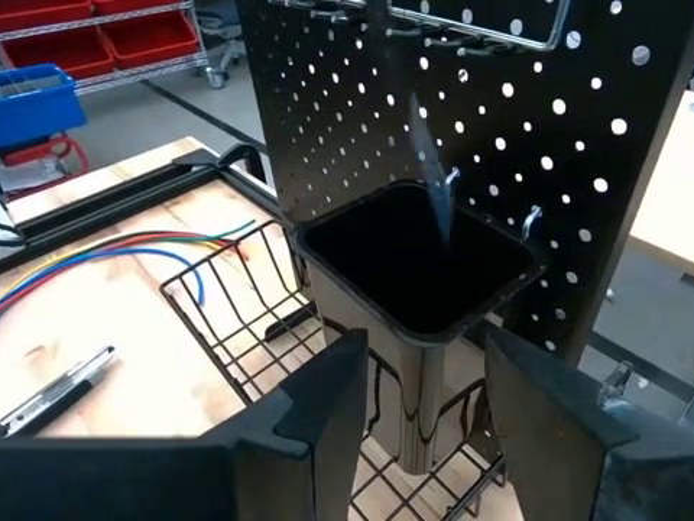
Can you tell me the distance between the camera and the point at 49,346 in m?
0.536

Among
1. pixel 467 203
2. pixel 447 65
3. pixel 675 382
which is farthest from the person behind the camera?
pixel 675 382

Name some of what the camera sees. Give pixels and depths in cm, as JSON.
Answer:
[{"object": "black cup holder", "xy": [417, 268], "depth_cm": 25.5}]

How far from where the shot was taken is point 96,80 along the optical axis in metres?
3.223

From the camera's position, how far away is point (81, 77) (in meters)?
3.207

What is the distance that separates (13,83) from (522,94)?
9.418 feet

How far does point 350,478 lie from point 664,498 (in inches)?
1.99

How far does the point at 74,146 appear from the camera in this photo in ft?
8.372

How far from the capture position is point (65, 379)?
1.565ft

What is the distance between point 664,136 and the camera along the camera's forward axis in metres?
0.164

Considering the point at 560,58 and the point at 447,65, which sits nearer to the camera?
the point at 560,58

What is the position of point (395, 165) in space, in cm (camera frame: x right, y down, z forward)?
(3.0, -5.8, 28.5)

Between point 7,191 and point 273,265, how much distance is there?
7.777 ft

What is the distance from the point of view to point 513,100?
0.195m

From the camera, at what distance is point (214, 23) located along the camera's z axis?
3559 millimetres

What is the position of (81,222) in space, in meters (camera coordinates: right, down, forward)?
(-0.376, -0.054, 0.692)

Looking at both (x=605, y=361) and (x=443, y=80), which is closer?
(x=443, y=80)

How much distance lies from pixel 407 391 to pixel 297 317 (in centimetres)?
31.9
